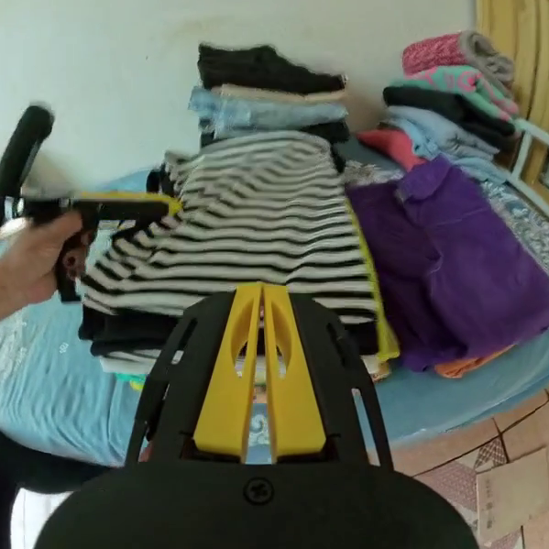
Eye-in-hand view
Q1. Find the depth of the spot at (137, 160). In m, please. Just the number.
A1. 1.018

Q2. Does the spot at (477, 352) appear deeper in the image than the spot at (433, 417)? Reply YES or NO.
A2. NO

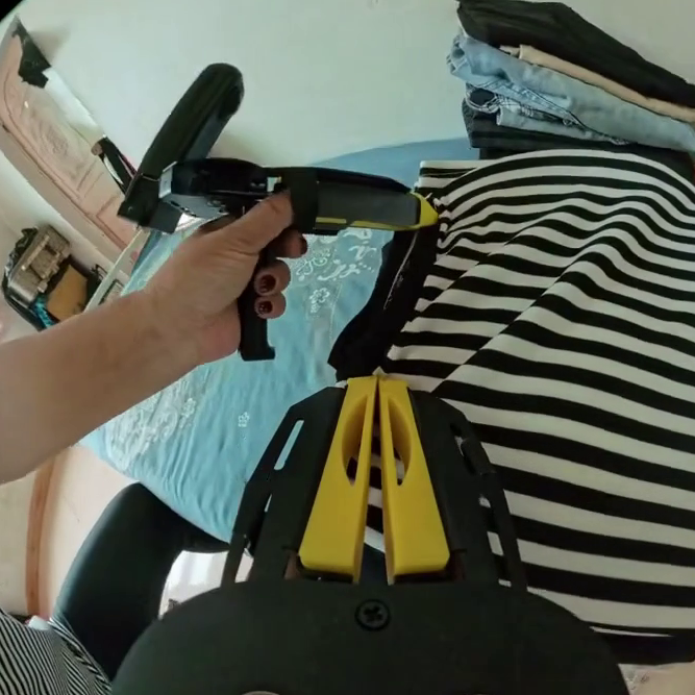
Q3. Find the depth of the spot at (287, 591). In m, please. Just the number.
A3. 0.043

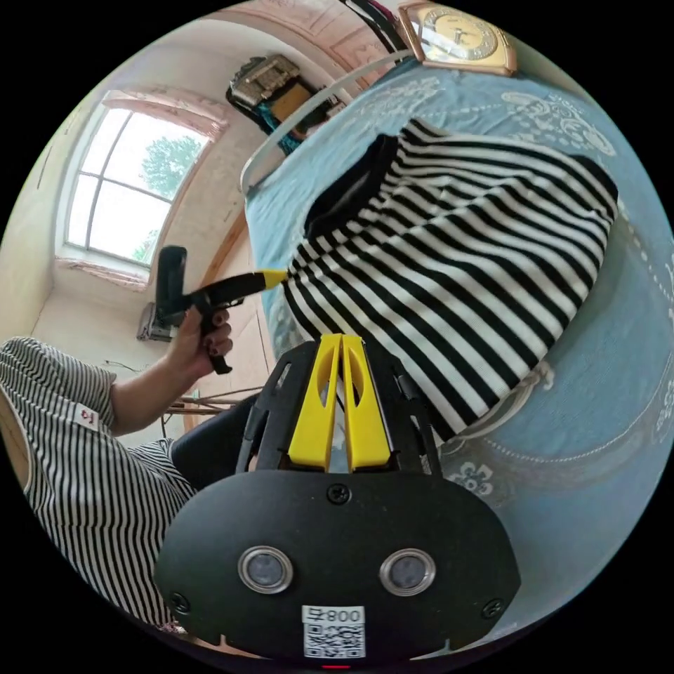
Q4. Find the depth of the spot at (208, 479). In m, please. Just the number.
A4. 0.309

